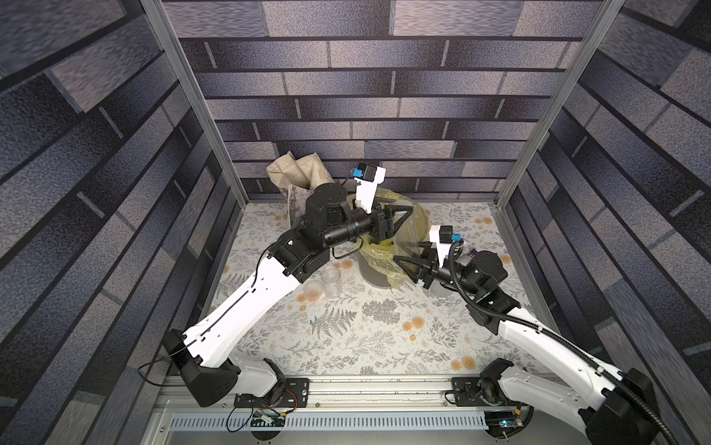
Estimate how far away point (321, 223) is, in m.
0.449
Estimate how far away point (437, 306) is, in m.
0.923
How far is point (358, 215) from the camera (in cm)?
52.1
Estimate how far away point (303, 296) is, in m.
0.943
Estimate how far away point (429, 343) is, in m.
0.844
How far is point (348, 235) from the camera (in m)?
0.511
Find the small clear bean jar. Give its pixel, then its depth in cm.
(333, 287), 93.9 cm
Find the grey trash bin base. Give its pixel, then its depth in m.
(378, 277), 0.719 m
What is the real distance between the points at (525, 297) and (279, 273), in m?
0.893
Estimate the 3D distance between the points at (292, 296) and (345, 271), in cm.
20.8
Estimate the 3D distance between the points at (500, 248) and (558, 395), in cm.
62.7
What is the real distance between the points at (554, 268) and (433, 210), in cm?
49.2
